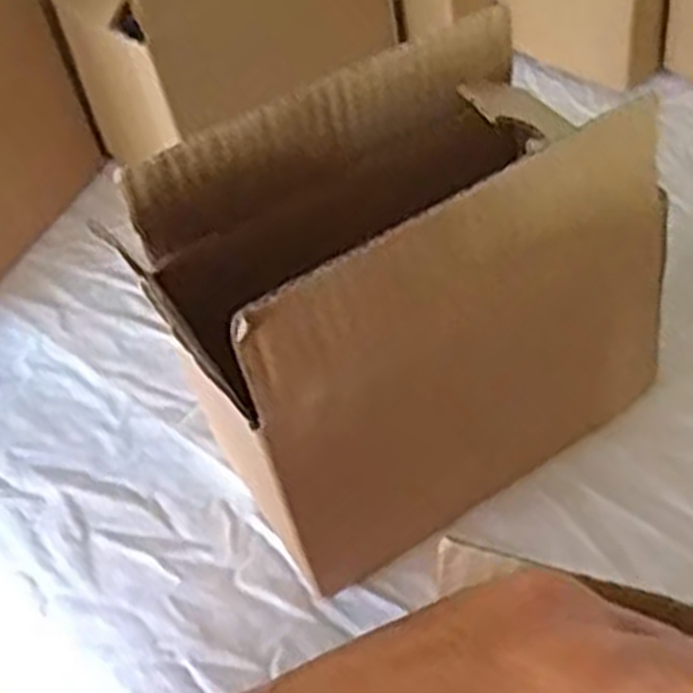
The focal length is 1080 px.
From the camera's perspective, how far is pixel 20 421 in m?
0.536

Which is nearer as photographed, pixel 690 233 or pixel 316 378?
pixel 316 378

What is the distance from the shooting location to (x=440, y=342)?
0.373 m

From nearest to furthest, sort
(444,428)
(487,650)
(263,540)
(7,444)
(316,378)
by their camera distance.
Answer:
(487,650)
(316,378)
(444,428)
(263,540)
(7,444)

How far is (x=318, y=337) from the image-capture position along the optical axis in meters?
0.344

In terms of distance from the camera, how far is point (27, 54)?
576mm

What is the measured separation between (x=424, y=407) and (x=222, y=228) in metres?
0.106

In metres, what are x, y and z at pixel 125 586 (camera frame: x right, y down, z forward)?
(-0.090, 0.098, 0.451)

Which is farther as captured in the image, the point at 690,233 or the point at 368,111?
the point at 690,233

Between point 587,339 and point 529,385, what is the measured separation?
0.030m

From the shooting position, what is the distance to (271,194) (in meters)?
0.421

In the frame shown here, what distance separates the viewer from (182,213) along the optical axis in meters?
0.404

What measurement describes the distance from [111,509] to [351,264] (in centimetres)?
21.7

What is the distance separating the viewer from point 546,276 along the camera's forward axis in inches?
14.99

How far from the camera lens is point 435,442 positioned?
402 millimetres

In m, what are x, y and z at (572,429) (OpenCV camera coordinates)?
(0.096, 0.036, 0.456)

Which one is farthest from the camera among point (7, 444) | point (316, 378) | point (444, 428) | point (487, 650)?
point (7, 444)

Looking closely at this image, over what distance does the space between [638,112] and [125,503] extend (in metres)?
0.280

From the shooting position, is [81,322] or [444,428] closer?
[444,428]

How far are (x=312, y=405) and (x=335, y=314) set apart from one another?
1.39 inches

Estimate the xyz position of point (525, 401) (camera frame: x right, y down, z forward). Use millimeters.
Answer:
(70, 22, 419)

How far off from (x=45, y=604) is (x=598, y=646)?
31.8cm

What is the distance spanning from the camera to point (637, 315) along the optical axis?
0.429 m
